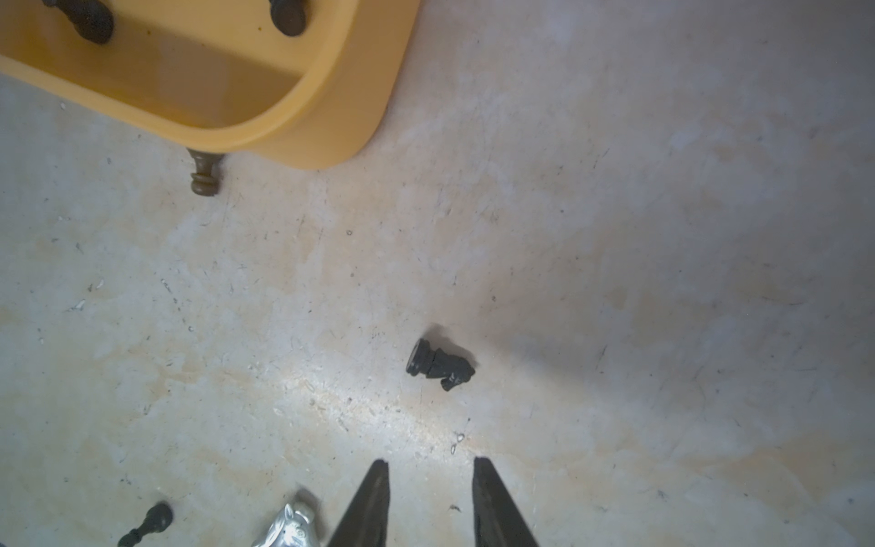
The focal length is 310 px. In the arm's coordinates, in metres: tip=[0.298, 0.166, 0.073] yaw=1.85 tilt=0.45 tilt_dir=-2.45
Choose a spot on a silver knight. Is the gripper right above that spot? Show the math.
Silver knight: at (287, 528)
Going straight down, the gripper lands at: (457, 387)
Gap right in the image: about -0.090 m
Gap up in the image: about -0.076 m
Image right, in the arm's axes = (cos(yaw), sin(yaw)) = (cos(1.85), sin(1.85)) = (-0.276, 0.961)
Image up, in the arm's axes = (-sin(yaw), cos(yaw)) = (-0.961, -0.276)
Move = gap right * image right + gap up * image up = -0.090 * (-0.276, 0.961) + (-0.076) * (-0.961, -0.276) = (0.098, -0.066) m
Goal = tip + move = (0.298, 0.166) + (0.098, -0.066) = (0.396, 0.100) m
Length of the move = sqrt(0.098^2 + (-0.066)^2) = 0.118 m
Lined up (within 0.02 m)? 0.118 >= 0.02, so no
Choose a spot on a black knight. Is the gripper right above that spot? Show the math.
Black knight: at (440, 363)
Going straight down, the gripper lands at: (457, 387)
Gap right in the image: about -0.007 m
Gap up in the image: about 0.013 m
Image right, in the arm's axes = (cos(yaw), sin(yaw)) = (cos(1.85), sin(1.85)) = (-0.276, 0.961)
Image up, in the arm's axes = (-sin(yaw), cos(yaw)) = (-0.961, -0.276)
Move = gap right * image right + gap up * image up = -0.007 * (-0.276, 0.961) + 0.013 * (-0.961, -0.276) = (-0.011, -0.010) m
Goal = tip + move = (0.298, 0.166) + (-0.011, -0.010) = (0.287, 0.156) m
Length of the move = sqrt((-0.011)^2 + (-0.010)^2) = 0.015 m
Lined up (within 0.02 m)? 0.015 < 0.02, so yes
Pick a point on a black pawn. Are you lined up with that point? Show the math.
Black pawn: at (147, 523)
Going straight down, the gripper lands at: (457, 387)
Gap right in the image: about -0.187 m
Gap up in the image: about -0.090 m
Image right, in the arm's axes = (cos(yaw), sin(yaw)) = (cos(1.85), sin(1.85)) = (-0.276, 0.961)
Image up, in the arm's axes = (-sin(yaw), cos(yaw)) = (-0.961, -0.276)
Move = gap right * image right + gap up * image up = -0.187 * (-0.276, 0.961) + (-0.090) * (-0.961, -0.276) = (0.138, -0.155) m
Goal = tip + move = (0.298, 0.166) + (0.138, -0.155) = (0.436, 0.011) m
Length of the move = sqrt(0.138^2 + (-0.155)^2) = 0.208 m
Lined up (within 0.02 m)? 0.208 >= 0.02, so no
